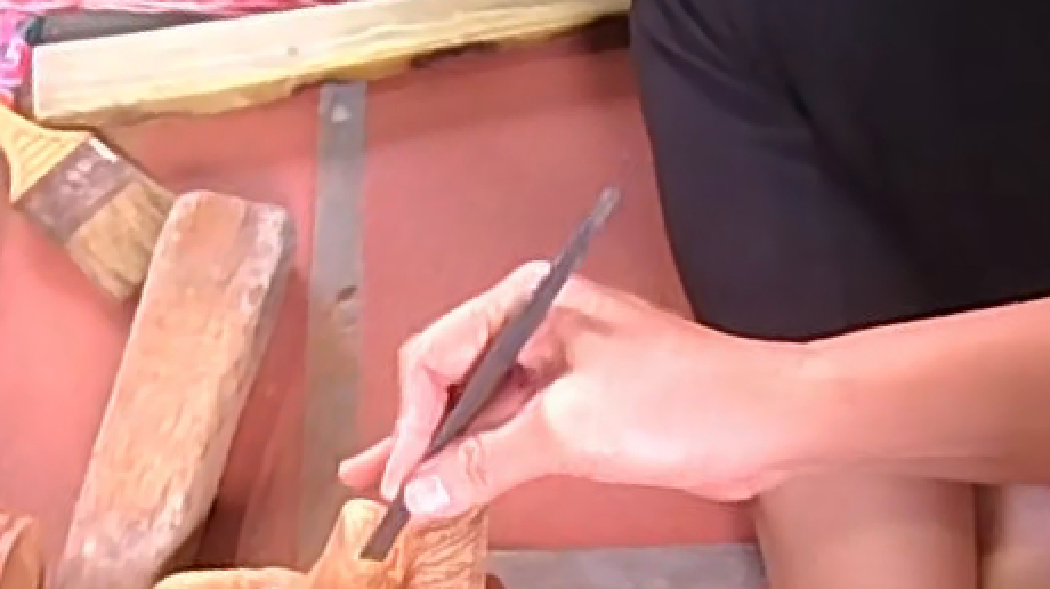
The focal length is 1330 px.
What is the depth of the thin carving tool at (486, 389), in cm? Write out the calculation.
Edge pixels: (612, 191), (365, 559)
Physical size parallel to the image plane ~ 13.5 cm
Size in pixels = sqrt((612 - 365)**2 + (559 - 191)**2) = 443 px
Depth = focal length * physical size / size in pixels = 1330 * 13.5 / 443 = 40.5 cm
